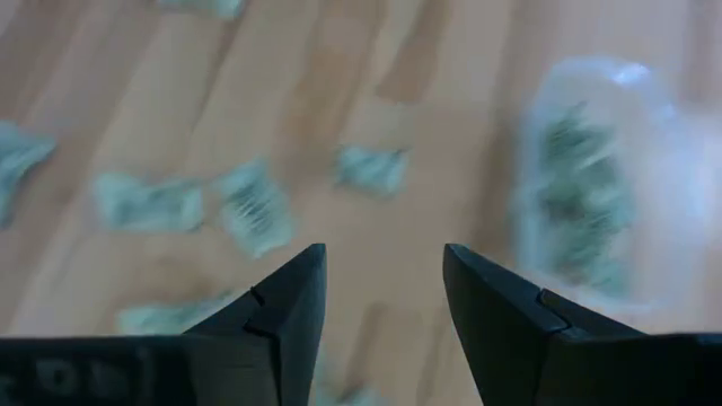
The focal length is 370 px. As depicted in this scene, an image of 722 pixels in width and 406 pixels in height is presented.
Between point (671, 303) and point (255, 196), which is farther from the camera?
point (671, 303)

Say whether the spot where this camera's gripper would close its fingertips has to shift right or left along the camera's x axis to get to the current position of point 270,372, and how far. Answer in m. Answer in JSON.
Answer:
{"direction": "left", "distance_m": 0.025}

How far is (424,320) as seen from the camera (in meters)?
0.218

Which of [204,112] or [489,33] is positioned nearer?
[204,112]

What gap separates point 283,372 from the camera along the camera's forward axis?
66 mm

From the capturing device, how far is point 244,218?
0.210 metres

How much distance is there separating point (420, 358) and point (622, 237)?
0.163 metres

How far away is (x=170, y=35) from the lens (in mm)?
230

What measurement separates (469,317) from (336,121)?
172 mm

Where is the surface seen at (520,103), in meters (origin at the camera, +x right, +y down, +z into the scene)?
(0.115, -0.070, 0.258)

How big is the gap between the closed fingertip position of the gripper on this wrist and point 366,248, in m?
0.113

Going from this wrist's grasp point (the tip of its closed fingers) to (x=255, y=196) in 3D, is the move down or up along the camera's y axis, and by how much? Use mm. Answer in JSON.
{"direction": "up", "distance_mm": 22}

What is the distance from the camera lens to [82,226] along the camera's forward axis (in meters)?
0.201

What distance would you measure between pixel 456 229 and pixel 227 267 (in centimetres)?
14.0

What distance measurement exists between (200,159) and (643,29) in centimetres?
34.7

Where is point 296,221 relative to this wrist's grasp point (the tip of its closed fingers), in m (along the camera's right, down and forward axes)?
(-0.047, -0.007, 0.110)

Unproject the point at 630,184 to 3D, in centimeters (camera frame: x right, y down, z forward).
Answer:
(19.3, -1.3, 25.8)

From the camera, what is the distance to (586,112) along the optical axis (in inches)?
8.88

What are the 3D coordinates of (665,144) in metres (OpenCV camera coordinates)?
(0.228, -0.042, 0.269)

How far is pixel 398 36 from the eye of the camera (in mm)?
254

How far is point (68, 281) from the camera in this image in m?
0.195

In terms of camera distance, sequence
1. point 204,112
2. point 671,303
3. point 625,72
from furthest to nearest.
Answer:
point 625,72 > point 671,303 > point 204,112

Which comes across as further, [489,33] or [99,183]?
[489,33]

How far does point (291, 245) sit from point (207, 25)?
0.500 ft

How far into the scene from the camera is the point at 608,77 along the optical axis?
274 millimetres

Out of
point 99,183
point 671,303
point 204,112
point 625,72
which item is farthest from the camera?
point 625,72
